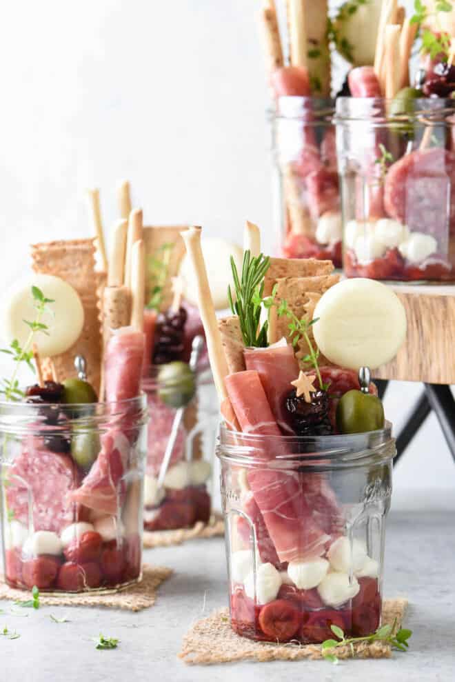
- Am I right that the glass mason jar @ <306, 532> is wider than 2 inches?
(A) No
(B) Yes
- (B)
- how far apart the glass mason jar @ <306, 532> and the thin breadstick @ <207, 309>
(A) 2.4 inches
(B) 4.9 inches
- (B)
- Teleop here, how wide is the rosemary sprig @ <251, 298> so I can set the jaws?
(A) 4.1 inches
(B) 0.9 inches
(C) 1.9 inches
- (B)
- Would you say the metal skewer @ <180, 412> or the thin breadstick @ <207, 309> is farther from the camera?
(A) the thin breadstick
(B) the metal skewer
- (B)
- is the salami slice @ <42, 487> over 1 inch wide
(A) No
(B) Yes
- (B)
